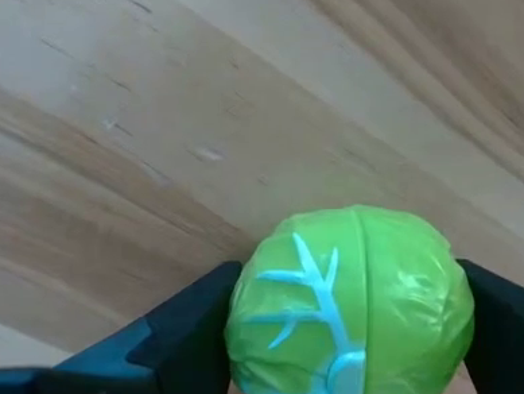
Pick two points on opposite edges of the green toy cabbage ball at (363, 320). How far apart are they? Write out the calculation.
True span ≈ 4.7 cm
Endpoints: (228, 344), (472, 301)
Span in the image = √((472 − 228)² + (344 − 301)²) = 248 px
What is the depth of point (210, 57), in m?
0.10
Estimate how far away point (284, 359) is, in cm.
7.7
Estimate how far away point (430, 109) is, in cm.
10.6
